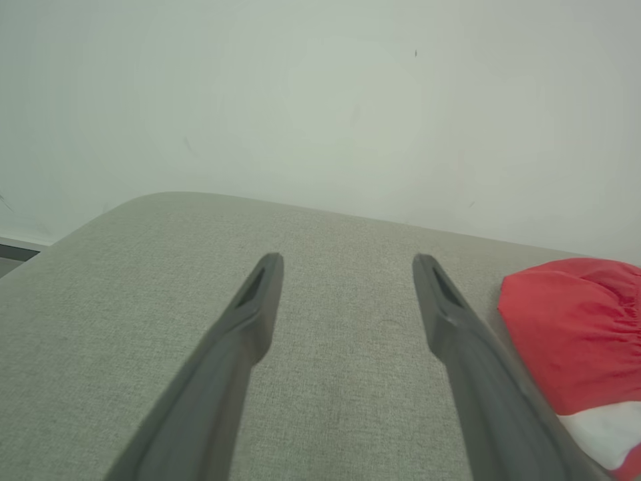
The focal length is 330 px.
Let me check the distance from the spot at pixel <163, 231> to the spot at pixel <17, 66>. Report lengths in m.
0.575 m
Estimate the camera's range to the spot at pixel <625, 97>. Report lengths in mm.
544 mm
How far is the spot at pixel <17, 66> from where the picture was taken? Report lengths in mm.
632 mm
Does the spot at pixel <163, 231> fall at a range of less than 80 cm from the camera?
yes
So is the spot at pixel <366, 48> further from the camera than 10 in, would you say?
yes
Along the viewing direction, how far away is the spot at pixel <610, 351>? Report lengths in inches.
8.2 in
